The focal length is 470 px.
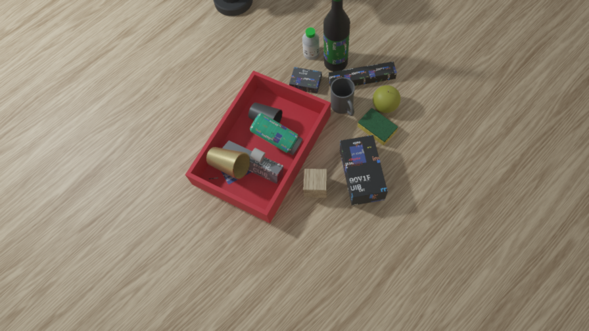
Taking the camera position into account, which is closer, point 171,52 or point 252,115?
point 252,115

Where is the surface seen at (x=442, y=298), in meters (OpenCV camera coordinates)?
(0.374, 0.337, 1.182)

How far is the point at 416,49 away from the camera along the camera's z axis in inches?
58.59

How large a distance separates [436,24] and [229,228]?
93.1 cm

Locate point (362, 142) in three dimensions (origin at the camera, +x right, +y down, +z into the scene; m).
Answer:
(0.189, -0.063, 1.294)

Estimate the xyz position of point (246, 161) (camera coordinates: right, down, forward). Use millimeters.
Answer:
(-134, -12, 1312)

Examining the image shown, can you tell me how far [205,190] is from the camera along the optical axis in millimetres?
1329

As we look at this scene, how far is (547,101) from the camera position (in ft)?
4.539

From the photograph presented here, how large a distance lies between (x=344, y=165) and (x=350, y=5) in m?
0.605

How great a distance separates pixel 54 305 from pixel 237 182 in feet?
1.914

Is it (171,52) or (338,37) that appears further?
(171,52)

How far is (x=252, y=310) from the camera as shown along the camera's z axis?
1.201m

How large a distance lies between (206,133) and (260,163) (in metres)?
0.224

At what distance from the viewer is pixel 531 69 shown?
1.431 metres

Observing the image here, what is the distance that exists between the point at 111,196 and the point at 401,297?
2.814 ft

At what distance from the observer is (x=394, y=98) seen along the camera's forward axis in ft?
4.407

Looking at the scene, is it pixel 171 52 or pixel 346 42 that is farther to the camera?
pixel 171 52

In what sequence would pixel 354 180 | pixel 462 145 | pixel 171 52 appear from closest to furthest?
1. pixel 354 180
2. pixel 462 145
3. pixel 171 52

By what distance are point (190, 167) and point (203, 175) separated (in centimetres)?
7.4

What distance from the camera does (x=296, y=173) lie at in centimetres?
132.1

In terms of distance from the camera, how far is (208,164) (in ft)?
4.488

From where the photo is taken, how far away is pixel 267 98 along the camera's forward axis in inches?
57.08

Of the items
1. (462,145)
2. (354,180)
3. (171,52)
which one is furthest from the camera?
(171,52)
